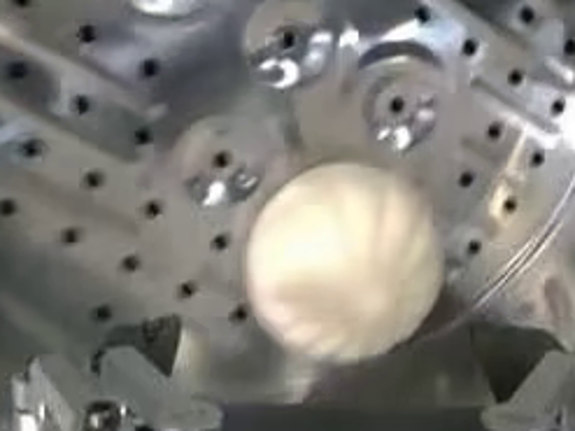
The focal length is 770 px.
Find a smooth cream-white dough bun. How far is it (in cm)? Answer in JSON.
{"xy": [343, 243], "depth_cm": 27.2}
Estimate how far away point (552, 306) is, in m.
0.294
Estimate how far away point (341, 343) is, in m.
0.276
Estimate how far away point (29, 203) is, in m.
0.279
